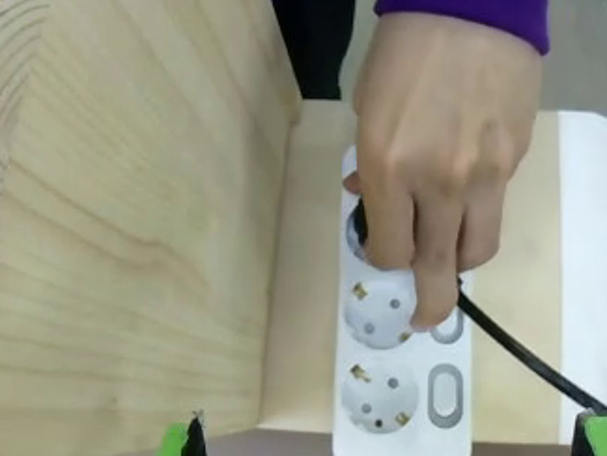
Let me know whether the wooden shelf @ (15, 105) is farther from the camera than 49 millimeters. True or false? True.
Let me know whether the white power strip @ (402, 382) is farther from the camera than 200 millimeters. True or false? True.
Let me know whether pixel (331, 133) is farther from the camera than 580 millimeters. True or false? False.
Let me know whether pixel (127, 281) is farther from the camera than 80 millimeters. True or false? True.
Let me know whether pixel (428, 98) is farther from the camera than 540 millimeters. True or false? False.
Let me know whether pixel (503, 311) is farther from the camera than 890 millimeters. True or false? False.
